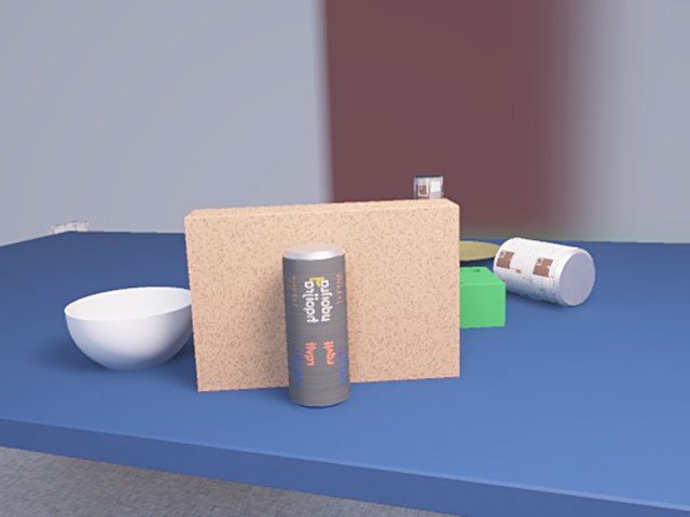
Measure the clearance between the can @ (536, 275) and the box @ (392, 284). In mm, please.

210

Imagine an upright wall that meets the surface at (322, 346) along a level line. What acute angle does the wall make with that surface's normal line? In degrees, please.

90

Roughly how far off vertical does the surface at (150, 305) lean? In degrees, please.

12

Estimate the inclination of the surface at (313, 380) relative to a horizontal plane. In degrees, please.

90

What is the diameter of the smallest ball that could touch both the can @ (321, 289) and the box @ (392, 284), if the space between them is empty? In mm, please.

4

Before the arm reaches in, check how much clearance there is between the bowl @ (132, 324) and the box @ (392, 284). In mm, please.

28

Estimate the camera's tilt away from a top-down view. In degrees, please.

79

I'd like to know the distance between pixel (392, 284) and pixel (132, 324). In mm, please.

251

